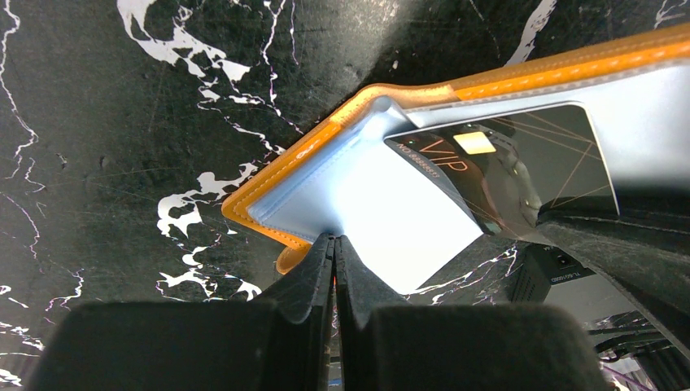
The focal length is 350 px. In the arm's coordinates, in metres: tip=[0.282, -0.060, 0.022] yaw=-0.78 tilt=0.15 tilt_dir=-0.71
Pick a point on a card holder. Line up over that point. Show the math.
Card holder: at (342, 188)
Going straight down, the gripper lands at: (330, 225)
Gap right in the image ≈ 0.003 m
Gap up in the image ≈ 0.033 m
Image right, in the arm's axes = (cos(yaw), sin(yaw)) = (cos(-0.78), sin(-0.78)) = (0.711, -0.703)
Image up, in the arm's axes = (-sin(yaw), cos(yaw)) = (0.703, 0.711)
Move = gap right × image right + gap up × image up = 0.003 × (0.711, -0.703) + 0.033 × (0.703, 0.711) = (0.025, 0.021) m
Goal = tip + move = (0.282, -0.060) + (0.025, 0.021) = (0.307, -0.039) m
Distance to move = √(0.025² + 0.021²) = 0.033 m
Lined up already (within 0.02 m)? 0.033 ≥ 0.02, so no
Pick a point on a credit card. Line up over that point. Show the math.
Credit card: at (521, 155)
Going straight down, the gripper lands at: (330, 225)
Gap right in the image ≈ 0.053 m
Gap up in the image ≈ 0.057 m
Image right, in the arm's axes = (cos(yaw), sin(yaw)) = (cos(-0.78), sin(-0.78)) = (0.711, -0.703)
Image up, in the arm's axes = (-sin(yaw), cos(yaw)) = (0.703, 0.711)
Move = gap right × image right + gap up × image up = 0.053 × (0.711, -0.703) + 0.057 × (0.703, 0.711) = (0.078, 0.003) m
Goal = tip + move = (0.282, -0.060) + (0.078, 0.003) = (0.360, -0.057) m
Distance to move = √(0.078² + 0.003²) = 0.078 m
Lined up already (within 0.02 m)? 0.078 ≥ 0.02, so no
